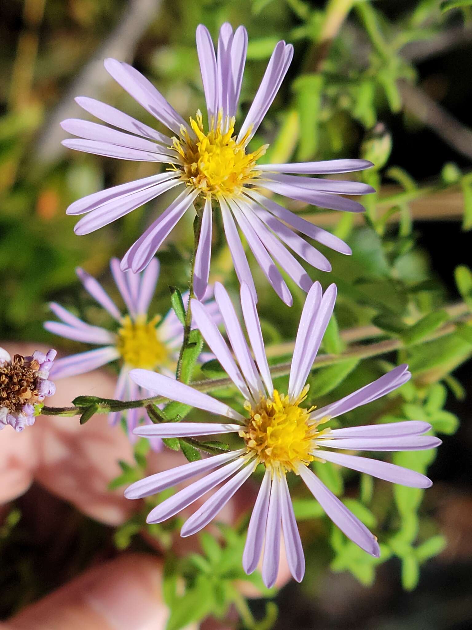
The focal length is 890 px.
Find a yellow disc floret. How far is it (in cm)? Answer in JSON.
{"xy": [216, 157], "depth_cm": 11.1}
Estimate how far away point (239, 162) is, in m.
0.115
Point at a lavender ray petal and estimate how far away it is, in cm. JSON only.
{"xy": [383, 443], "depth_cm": 10.2}
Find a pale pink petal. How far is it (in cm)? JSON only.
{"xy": [177, 475], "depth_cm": 9.6}
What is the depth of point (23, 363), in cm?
9.9
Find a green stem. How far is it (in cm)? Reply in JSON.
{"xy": [190, 292], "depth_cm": 9.7}
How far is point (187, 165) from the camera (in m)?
0.113
